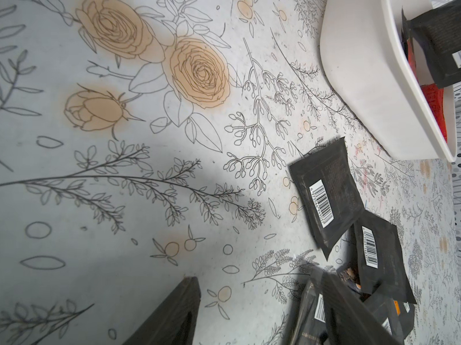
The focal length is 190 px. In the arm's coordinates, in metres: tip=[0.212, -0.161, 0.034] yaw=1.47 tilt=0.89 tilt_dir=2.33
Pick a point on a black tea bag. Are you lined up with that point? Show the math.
Black tea bag: at (381, 267)
Spot straight below the gripper: (229, 270)
Offset right in the picture ≈ 0.169 m
Offset up in the picture ≈ -0.024 m
Picture right, in the arm's axes = (cos(yaw), sin(yaw)) = (cos(1.47), sin(1.47)) = (0.101, 0.995)
Picture up, in the arm's axes = (-sin(yaw), cos(yaw)) = (-0.995, 0.101)
Move = offset right × picture right + offset up × picture up = 0.169 × (0.101, 0.995) + (-0.024) × (-0.995, 0.101) = (0.041, 0.166) m
Target = tip + move = (0.212, -0.161) + (0.041, 0.166) = (0.253, 0.005) m
Length of the move = √(0.041² + 0.166²) = 0.171 m
Lined up (within 0.02 m)? 0.171 ≥ 0.02, so no
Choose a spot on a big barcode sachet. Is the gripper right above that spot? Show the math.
Big barcode sachet: at (321, 175)
Spot straight below the gripper: (229, 270)
Offset right in the picture ≈ 0.088 m
Offset up in the picture ≈ 0.060 m
Picture right, in the arm's axes = (cos(yaw), sin(yaw)) = (cos(1.47), sin(1.47)) = (0.101, 0.995)
Picture up, in the arm's axes = (-sin(yaw), cos(yaw)) = (-0.995, 0.101)
Move = offset right × picture right + offset up × picture up = 0.088 × (0.101, 0.995) + 0.060 × (-0.995, 0.101) = (-0.051, 0.094) m
Target = tip + move = (0.212, -0.161) + (-0.051, 0.094) = (0.161, -0.067) m
Length of the move = √((-0.051)² + 0.094²) = 0.107 m
Lined up (within 0.02 m)? 0.107 ≥ 0.02, so no
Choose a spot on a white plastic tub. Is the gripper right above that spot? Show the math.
White plastic tub: at (367, 70)
Spot straight below the gripper: (229, 270)
Offset right in the picture ≈ 0.104 m
Offset up in the picture ≈ 0.142 m
Picture right, in the arm's axes = (cos(yaw), sin(yaw)) = (cos(1.47), sin(1.47)) = (0.101, 0.995)
Picture up, in the arm's axes = (-sin(yaw), cos(yaw)) = (-0.995, 0.101)
Move = offset right × picture right + offset up × picture up = 0.104 × (0.101, 0.995) + 0.142 × (-0.995, 0.101) = (-0.131, 0.118) m
Target = tip + move = (0.212, -0.161) + (-0.131, 0.118) = (0.081, -0.043) m
Length of the move = √((-0.131)² + 0.118²) = 0.176 m
Lined up (within 0.02 m)? 0.176 ≥ 0.02, so no
